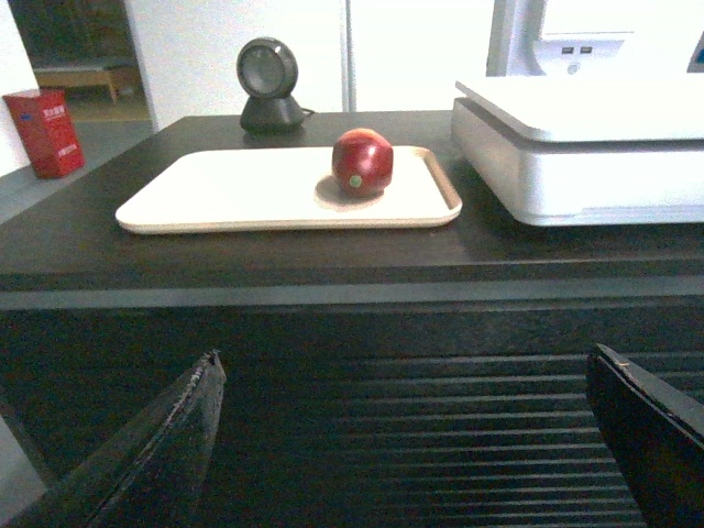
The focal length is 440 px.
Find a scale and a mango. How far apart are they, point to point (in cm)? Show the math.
Scale: at (583, 165), depth: about 30.8 cm
Mango: at (362, 163), depth: about 39.9 cm
Offset across the image: about 15.6 cm
Depth offset = 39.9 - 30.8 = 9.1 cm
Total distance = sqrt(offset across the image^2 + depth offset^2) = sqrt(15.6^2 + 9.1^2) = 18.1 cm
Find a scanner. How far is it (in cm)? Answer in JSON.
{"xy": [270, 81], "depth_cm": 67.9}
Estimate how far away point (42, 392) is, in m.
0.372
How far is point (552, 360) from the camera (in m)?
0.354
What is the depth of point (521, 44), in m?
0.589
